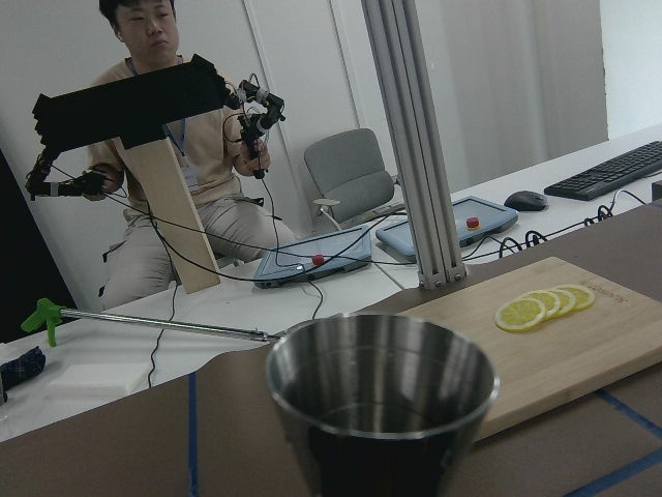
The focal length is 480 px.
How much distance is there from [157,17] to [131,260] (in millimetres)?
734

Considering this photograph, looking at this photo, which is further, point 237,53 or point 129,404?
point 237,53

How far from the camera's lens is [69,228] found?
231.4 cm

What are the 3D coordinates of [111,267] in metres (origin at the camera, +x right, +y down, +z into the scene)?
(-0.672, 0.050, 1.467)

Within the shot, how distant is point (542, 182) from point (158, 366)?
1.11 m

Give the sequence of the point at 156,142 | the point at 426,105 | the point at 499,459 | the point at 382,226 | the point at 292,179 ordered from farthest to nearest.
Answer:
the point at 292,179 → the point at 382,226 → the point at 156,142 → the point at 426,105 → the point at 499,459

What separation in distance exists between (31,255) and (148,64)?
123.2 centimetres

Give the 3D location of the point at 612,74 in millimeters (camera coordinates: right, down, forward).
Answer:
(1280, -806, 2180)

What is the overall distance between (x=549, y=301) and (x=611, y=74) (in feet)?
6.88

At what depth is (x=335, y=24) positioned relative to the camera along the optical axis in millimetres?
2458

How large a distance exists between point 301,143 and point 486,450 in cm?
229.5

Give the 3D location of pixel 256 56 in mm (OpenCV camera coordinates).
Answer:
(-374, -964, 2381)

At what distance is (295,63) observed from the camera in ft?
8.05

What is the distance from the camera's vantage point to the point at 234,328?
3.113ft

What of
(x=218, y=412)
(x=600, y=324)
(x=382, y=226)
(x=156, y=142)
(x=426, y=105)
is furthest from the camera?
(x=382, y=226)

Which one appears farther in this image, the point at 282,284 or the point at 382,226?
the point at 382,226

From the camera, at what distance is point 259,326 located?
100.1cm

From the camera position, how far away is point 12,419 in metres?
0.90

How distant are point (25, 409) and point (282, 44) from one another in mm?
2036

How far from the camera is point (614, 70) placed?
2.17 meters

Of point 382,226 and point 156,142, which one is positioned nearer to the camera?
point 156,142

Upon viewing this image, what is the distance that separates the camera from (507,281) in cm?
66.3

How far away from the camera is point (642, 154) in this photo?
131.8 centimetres
